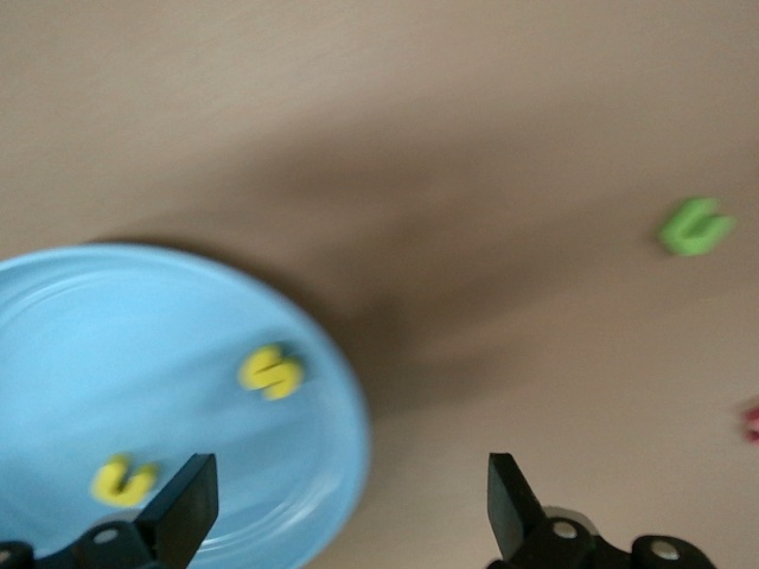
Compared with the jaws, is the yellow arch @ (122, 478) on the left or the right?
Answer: left
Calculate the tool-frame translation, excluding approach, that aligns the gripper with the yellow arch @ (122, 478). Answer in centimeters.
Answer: left: 11.7 cm, down: 3.5 cm
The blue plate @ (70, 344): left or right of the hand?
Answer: left
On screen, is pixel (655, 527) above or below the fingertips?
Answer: below
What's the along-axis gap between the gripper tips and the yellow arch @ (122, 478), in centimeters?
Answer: ~5.5 cm
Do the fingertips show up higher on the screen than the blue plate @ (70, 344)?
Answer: no
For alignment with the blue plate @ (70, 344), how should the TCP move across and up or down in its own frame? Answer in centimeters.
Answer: left: 12.6 cm, up: 3.5 cm
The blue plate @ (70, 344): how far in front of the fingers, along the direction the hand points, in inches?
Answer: ~1.4 in
